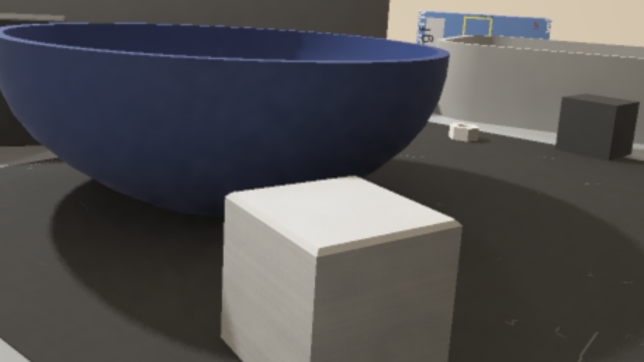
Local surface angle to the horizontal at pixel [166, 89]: 83 degrees
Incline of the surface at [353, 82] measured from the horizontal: 88 degrees
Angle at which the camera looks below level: 17 degrees
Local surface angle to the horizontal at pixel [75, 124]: 67 degrees
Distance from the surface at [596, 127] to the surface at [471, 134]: 7.2 cm
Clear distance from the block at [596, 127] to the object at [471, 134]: 4.7 cm
